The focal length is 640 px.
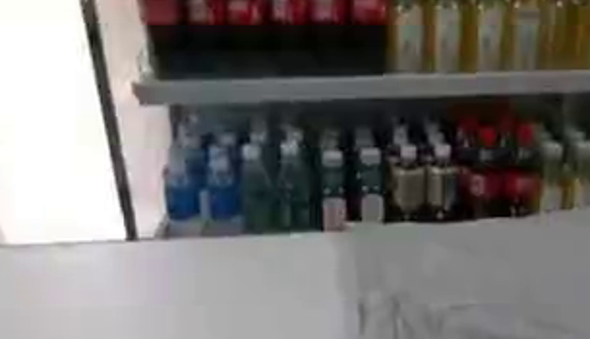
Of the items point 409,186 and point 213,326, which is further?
point 409,186

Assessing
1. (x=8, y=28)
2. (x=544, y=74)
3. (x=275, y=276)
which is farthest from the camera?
(x=8, y=28)

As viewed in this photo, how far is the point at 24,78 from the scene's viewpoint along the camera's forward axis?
74.36 inches

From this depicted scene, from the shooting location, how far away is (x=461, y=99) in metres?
1.373

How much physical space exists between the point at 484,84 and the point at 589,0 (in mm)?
241

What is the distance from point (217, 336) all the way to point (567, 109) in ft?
3.985

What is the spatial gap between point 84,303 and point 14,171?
1.740m

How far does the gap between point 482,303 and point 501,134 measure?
953 millimetres

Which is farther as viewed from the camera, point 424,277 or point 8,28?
point 8,28

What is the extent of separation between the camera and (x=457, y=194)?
4.107 feet

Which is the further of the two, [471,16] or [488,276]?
[471,16]

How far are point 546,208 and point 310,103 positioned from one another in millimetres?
543

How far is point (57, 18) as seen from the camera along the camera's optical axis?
183.0 centimetres

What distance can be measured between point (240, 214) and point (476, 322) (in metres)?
0.964

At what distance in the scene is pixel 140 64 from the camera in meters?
1.221

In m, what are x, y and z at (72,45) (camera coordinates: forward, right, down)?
(1.855, -0.588, -0.326)

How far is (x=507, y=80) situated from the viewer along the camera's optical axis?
1.139 m

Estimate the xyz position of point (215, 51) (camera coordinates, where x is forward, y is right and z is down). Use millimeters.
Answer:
(1189, -135, -206)

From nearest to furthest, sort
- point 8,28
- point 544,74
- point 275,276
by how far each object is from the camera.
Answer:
point 275,276, point 544,74, point 8,28

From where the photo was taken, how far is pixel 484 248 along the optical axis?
1.334ft

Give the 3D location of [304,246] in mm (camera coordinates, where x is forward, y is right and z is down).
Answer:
(426, 7, 52)

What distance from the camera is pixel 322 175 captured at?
1249 mm

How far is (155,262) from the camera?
1.379 feet
